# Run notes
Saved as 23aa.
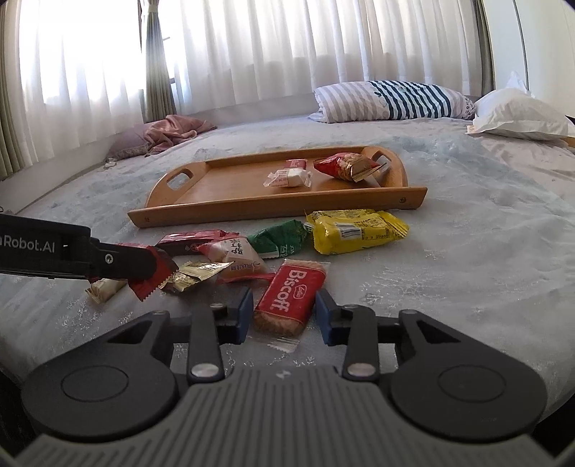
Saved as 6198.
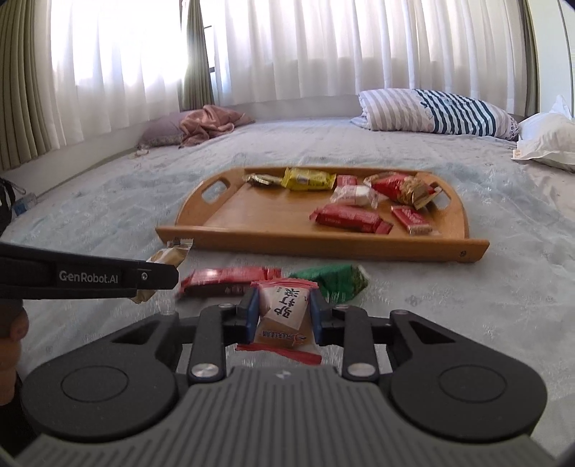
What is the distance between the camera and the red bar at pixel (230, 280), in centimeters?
21.3
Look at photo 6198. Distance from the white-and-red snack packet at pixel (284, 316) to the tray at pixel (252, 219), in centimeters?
22.5
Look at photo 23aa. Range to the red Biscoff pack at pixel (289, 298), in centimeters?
14.9
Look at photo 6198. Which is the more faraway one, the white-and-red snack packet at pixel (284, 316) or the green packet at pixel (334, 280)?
green packet
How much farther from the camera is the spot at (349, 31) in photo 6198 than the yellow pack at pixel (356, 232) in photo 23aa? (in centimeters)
104.6
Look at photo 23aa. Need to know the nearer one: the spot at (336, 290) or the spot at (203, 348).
spot at (203, 348)
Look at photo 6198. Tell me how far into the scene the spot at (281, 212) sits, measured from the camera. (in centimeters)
34.5
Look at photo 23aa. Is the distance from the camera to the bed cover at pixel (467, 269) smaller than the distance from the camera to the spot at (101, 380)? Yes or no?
No
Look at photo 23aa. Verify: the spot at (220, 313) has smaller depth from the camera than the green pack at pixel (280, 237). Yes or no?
Yes
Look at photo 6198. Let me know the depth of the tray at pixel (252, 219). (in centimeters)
33.5
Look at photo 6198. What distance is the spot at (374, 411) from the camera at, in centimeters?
4.2
